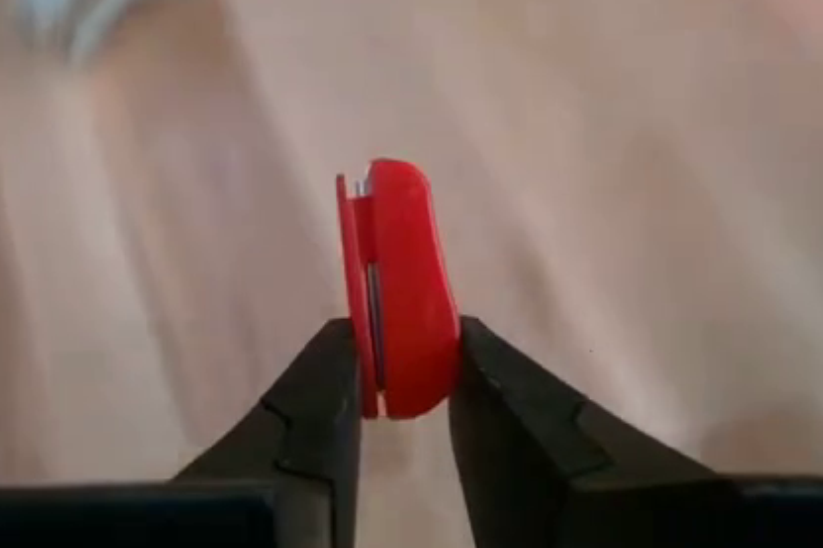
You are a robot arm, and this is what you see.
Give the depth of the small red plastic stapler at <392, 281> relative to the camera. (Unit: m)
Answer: The depth is 0.098 m.
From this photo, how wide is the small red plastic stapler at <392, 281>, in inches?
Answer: Best guess: 0.6 in.
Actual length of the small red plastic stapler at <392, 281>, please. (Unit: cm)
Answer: I'd guess 4.0 cm.
